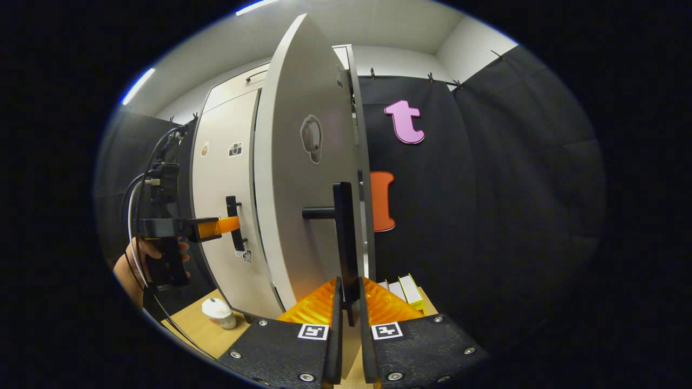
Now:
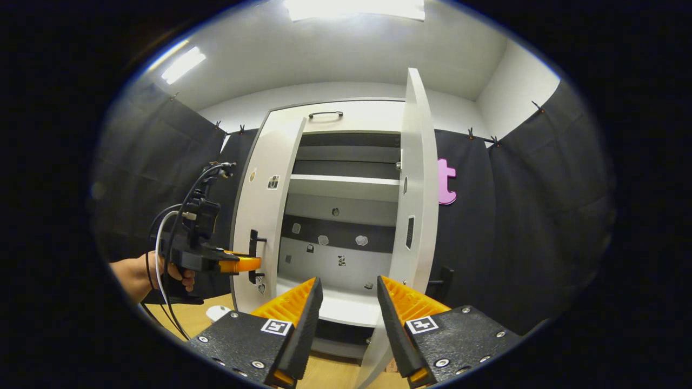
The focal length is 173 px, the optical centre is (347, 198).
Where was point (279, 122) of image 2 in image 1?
[223, 94]
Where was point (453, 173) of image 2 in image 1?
[416, 112]
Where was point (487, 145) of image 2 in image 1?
[451, 87]
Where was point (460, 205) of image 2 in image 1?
[430, 144]
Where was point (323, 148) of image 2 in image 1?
hidden
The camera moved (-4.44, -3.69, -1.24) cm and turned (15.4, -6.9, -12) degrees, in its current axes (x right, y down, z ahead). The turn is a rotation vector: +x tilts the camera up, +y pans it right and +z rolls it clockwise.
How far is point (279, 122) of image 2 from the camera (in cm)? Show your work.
Same point in image 1: (223, 94)
Lens distortion: too large to triangulate
Estimated depth ~ 59.5 cm
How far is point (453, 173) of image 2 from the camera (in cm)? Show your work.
Same point in image 1: (416, 112)
Lens distortion: too large to triangulate
Estimated depth ~ 82.4 cm
